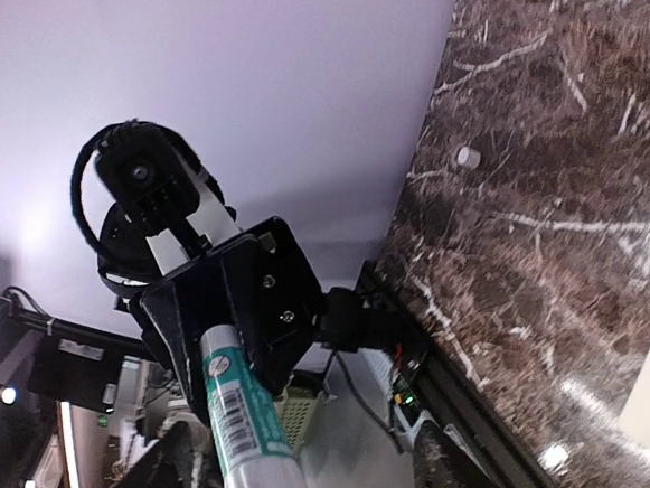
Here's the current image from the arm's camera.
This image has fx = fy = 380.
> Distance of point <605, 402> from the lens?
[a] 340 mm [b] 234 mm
[b] 234 mm
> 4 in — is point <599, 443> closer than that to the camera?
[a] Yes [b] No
[b] No
